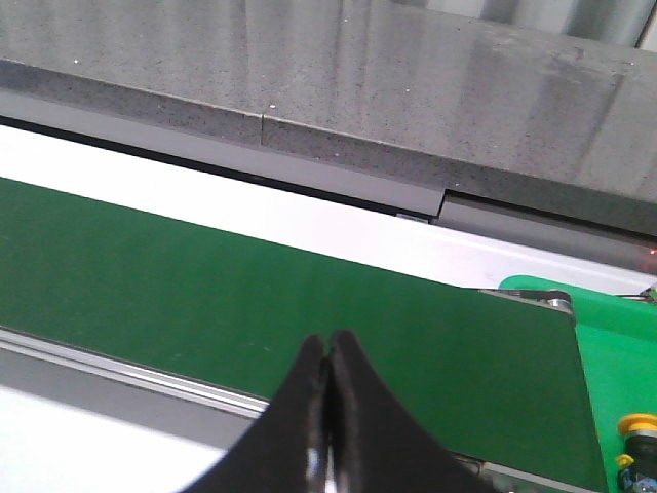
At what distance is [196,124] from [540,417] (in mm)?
456

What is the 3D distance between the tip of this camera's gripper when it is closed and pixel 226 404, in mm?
234

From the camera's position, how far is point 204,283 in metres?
0.39

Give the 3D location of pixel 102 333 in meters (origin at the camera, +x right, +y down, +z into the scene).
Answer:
(-0.150, 0.066, 0.342)

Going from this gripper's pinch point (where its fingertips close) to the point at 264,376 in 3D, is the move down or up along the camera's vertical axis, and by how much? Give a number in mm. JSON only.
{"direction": "down", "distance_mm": 61}

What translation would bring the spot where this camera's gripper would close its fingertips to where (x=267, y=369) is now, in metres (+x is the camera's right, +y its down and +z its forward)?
(-0.041, 0.057, 0.220)

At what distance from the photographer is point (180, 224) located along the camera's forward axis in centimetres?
43.9

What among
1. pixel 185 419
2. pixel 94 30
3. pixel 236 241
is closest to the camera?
pixel 185 419

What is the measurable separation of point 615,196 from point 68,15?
736mm

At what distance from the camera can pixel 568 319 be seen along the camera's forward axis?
406 millimetres

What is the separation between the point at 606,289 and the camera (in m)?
0.55

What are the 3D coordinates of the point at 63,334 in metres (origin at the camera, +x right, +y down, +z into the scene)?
(-0.173, 0.066, 0.337)

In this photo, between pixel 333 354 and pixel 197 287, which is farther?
pixel 197 287

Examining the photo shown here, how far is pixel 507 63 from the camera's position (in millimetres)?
819

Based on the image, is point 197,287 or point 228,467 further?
point 197,287

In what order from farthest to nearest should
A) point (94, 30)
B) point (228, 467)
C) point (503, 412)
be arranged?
point (94, 30) → point (503, 412) → point (228, 467)

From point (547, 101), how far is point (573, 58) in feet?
0.82

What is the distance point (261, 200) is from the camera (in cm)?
60.0

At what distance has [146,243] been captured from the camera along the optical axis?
1.366 ft

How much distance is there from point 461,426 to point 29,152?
571 millimetres

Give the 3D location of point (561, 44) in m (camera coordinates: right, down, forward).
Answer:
(0.435, -0.350, 0.940)

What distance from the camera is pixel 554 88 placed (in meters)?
0.75

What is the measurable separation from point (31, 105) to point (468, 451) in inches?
25.12

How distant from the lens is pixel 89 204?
44.5 centimetres

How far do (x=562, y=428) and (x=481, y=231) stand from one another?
309 mm

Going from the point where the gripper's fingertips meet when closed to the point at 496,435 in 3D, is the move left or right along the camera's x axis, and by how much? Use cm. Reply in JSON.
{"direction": "right", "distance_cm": 10.4}
